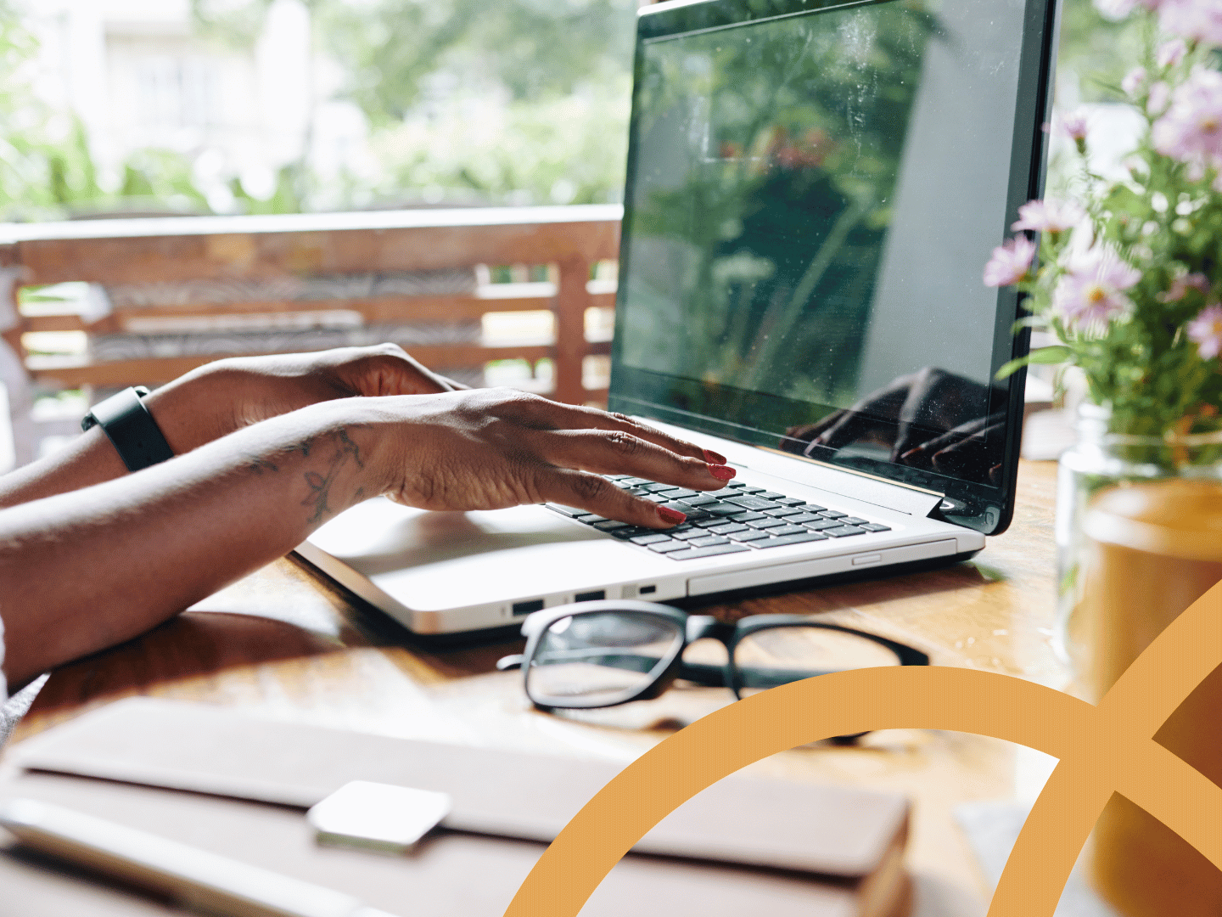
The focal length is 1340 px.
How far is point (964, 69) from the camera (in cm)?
56.5
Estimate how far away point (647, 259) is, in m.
0.816
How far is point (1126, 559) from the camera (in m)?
0.305
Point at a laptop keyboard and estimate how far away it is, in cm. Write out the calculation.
Pixel: (725, 520)
Endpoints: (546, 504), (888, 527)
Size in pixels = sqrt((888 - 546)^2 + (527 - 504)^2) = 343 px
Actual size ≈ 14.8 cm
Depth = focal length * actual size / size in pixels = 1340 * 14.8 / 343 = 57.8 cm
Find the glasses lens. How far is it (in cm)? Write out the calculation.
Pixel: (804, 655)
Endpoints: (735, 660), (891, 649)
Size in pixels = sqrt((891 - 735)^2 + (660 - 649)^2) = 156 px
Actual size ≈ 5.1 cm
Depth = focal length * actual size / size in pixels = 1340 * 5.1 / 156 = 43.8 cm
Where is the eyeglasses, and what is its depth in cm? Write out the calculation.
Pixel: (681, 651)
Endpoints: (499, 665), (926, 655)
Size in pixels = sqrt((926 - 499)^2 + (665 - 655)^2) = 427 px
Actual size ≈ 14.1 cm
Depth = focal length * actual size / size in pixels = 1340 * 14.1 / 427 = 44.2 cm
